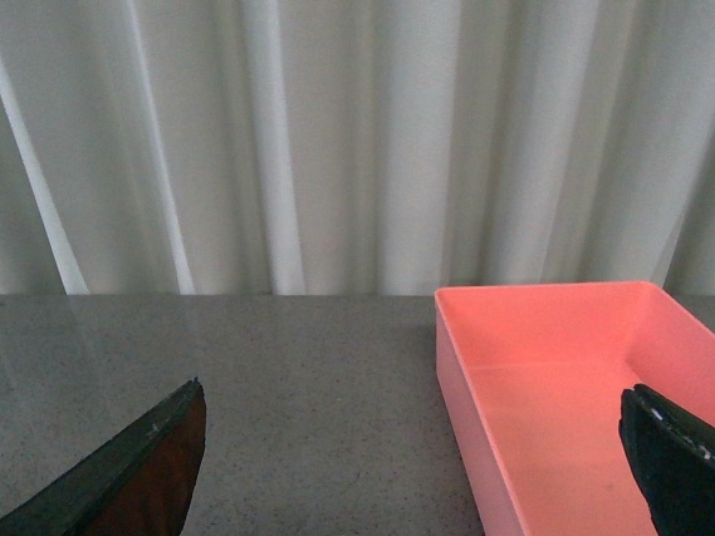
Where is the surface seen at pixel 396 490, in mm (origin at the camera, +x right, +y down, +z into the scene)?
(33, 189, 417)

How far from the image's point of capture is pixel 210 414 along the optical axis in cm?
50.2

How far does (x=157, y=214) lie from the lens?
694 mm

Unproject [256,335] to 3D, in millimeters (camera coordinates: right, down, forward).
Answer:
(-125, 85, 624)

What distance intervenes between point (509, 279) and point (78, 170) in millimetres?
592

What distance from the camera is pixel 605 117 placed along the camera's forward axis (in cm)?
62.9

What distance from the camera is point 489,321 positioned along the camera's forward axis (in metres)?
0.535

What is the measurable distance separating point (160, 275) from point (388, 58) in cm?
45.2

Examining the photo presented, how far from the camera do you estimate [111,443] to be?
7.8 cm

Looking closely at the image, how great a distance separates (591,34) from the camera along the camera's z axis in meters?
0.545

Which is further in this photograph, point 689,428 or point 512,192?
point 512,192

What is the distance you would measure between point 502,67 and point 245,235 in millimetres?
405

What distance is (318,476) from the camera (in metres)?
0.432

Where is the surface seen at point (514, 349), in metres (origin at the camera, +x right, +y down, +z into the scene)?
(0.175, 0.091, 0.554)

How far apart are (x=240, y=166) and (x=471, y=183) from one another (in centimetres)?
31.1

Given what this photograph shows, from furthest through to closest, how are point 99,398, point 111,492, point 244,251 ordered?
1. point 244,251
2. point 99,398
3. point 111,492

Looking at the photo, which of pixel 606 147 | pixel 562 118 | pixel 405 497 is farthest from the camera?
pixel 606 147

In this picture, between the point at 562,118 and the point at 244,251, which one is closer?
the point at 562,118

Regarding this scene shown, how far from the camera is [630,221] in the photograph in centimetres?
67.1

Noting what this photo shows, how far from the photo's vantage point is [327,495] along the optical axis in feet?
1.362

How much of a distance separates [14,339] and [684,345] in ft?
2.502

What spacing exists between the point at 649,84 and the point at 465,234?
28.4cm

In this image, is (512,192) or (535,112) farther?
(512,192)
